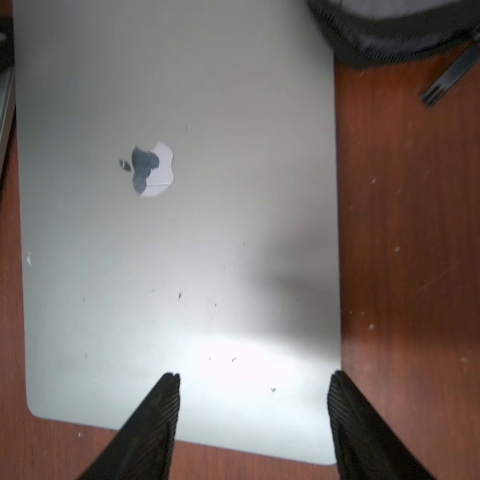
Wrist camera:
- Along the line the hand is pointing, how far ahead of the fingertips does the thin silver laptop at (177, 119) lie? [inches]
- Estimated 4.5in.
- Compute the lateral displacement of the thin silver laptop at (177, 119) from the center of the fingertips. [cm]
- 5.3cm left, approximately.
